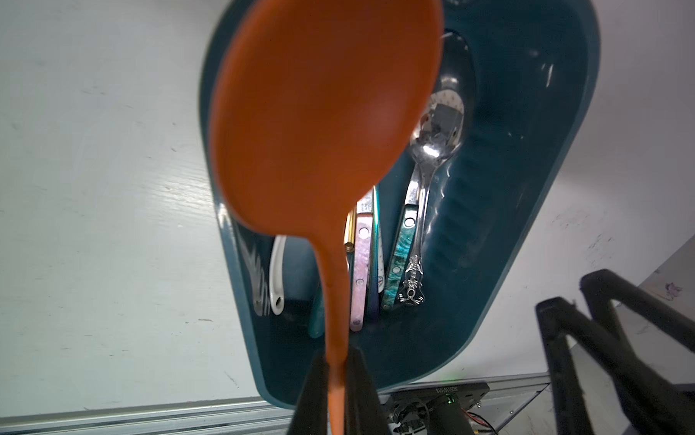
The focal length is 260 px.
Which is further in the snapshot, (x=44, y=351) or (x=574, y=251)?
(x=574, y=251)

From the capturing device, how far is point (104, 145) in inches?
5.08

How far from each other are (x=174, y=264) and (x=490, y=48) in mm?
227

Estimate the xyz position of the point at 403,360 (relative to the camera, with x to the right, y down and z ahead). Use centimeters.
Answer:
(4.8, 11.5, 22.7)

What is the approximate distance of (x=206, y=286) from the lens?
192 millimetres

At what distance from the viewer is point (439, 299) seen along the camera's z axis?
233mm

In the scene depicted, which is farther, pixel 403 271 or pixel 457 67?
pixel 403 271

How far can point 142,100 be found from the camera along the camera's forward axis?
0.124 meters

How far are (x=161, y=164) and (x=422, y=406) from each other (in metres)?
0.453

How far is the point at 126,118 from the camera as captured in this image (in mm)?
125

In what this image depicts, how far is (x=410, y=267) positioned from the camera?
0.222 metres

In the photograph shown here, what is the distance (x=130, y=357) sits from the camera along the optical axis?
0.209m

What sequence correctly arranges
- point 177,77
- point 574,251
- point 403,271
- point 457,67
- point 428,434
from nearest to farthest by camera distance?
point 177,77, point 457,67, point 403,271, point 574,251, point 428,434

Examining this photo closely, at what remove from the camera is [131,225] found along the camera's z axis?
0.503 feet

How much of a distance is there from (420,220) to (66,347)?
0.278m

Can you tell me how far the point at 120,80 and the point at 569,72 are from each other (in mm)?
203

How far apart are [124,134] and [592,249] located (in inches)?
17.60

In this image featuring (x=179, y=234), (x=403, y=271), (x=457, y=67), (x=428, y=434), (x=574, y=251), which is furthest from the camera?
(x=428, y=434)

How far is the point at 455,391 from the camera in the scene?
0.421 m

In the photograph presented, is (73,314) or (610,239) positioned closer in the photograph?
(73,314)

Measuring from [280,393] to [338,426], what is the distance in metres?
0.111

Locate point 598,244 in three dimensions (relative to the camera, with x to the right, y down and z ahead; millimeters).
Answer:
(291, 29, 310)

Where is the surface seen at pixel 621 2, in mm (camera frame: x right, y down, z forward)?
(172, -126, 166)
